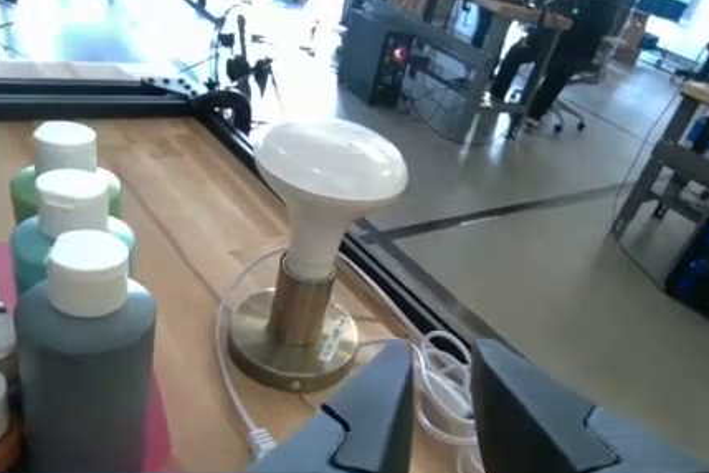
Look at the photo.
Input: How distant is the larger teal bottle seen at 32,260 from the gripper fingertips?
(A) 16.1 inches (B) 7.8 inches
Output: B
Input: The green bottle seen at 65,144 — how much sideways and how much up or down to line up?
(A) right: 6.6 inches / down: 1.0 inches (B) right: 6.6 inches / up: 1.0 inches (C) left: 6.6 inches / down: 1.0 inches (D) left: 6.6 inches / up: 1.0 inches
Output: D
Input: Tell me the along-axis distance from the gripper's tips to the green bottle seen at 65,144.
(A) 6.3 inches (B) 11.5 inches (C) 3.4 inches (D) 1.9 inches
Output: A
